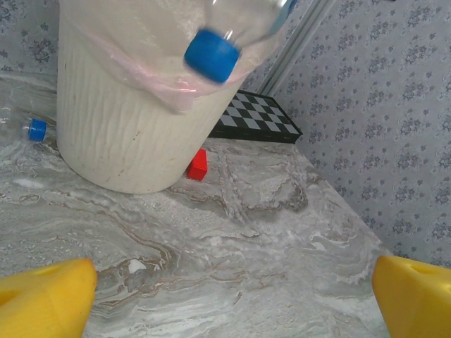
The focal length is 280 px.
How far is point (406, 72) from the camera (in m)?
0.68
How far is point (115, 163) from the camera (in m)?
0.37
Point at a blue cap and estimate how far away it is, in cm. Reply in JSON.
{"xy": [212, 56], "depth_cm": 15.8}
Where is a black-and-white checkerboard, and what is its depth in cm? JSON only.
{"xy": [252, 116], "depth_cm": 73.6}
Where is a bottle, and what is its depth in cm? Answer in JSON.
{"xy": [238, 24], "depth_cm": 25.8}
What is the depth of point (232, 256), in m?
0.43
